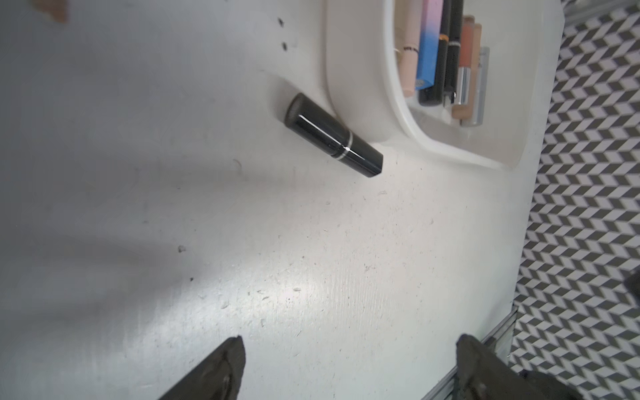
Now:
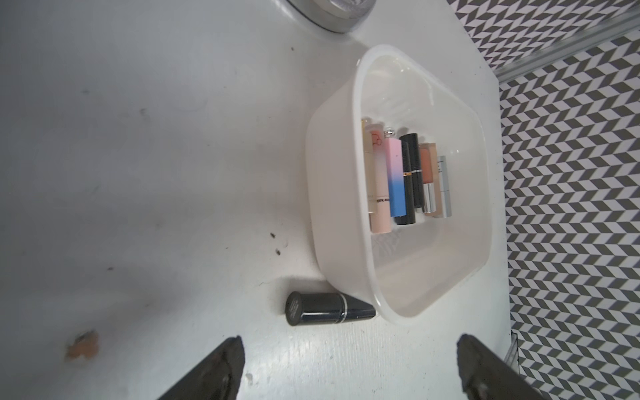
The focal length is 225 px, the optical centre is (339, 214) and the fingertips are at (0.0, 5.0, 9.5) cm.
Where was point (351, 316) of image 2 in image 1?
[353, 157]
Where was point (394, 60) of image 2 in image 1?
out of view
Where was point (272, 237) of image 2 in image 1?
[279, 24]
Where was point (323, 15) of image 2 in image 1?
out of view
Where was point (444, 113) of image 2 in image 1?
out of view
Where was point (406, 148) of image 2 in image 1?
[448, 4]
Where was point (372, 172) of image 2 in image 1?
[403, 7]
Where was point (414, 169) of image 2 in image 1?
[452, 39]
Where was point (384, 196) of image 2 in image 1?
[414, 44]
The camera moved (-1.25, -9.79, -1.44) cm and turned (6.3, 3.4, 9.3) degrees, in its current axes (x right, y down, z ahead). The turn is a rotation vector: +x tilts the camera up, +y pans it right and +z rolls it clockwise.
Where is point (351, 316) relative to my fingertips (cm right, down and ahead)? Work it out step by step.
Match in image 1: (353, 157)
Lens distortion: small
Without the rotation = (353, 157) rotated by (-6.3, -3.4, -9.3) degrees = (332, 182)
Disparity in y = 182 - 316 = -134 px
Pixels from centre = 182 - 214 = -32 px
Depth = (focal length * move down - pixels from centre * move ahead) / disparity = (225 * (-9.79) - (-32) * (-1.44)) / (-134) = (-2202.75 - 46.08) / (-134) = -2248.83 / (-134) = 16.8 cm
Right of the camera: about 0.9 cm
Down from the camera: about 7.1 cm
Offset = (right, down, depth) - fingertips = (0.9, 7.1, 16.8) - (0.0, 5.0, 9.5) = (0.9, 2.1, 7.3) cm
Between the fingers? no
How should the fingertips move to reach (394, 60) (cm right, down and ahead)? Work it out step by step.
Match in image 1: out of view, so can't triangulate
Depth by eye: about 15.5 cm
Right of the camera: about 3.8 cm
Down from the camera: about -10.0 cm
Offset = (right, down, depth) - fingertips = (3.8, -10.0, 15.5) - (0.0, 5.0, 9.5) = (3.8, -15.0, 6.0) cm
Between the fingers? no
